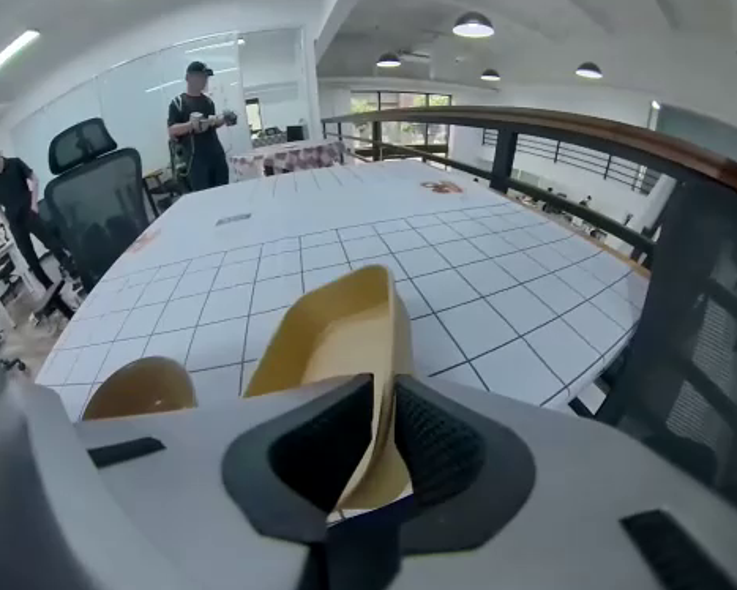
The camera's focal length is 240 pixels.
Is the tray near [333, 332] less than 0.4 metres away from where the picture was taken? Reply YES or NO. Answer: YES.
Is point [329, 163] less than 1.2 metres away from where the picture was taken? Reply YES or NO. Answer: NO.
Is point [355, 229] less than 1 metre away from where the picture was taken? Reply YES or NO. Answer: YES.
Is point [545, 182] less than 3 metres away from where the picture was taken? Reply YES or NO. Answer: NO.
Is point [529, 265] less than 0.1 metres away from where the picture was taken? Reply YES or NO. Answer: NO.
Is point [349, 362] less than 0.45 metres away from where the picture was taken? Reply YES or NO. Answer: YES.
